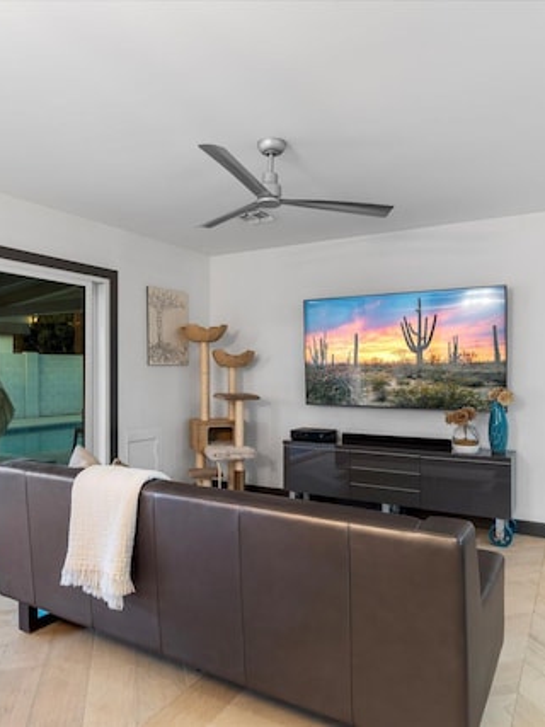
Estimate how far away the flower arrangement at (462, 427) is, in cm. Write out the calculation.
Opposite edges: (463, 407), (463, 453)
True span ~ 33.6 cm
Span in the image = 453 - 407 = 46 px
Focal length ~ 530 px
Distance = focal length * true span / span in the image = 530 * 33.6 / 46 = 387.1 cm
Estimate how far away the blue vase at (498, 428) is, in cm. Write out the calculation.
Opposite edges: (498, 401), (498, 454)
True span ~ 37.8 cm
Span in the image = 454 - 401 = 53 px
Distance = focal length * true span / span in the image = 530 * 37.8 / 53 = 378.0 cm
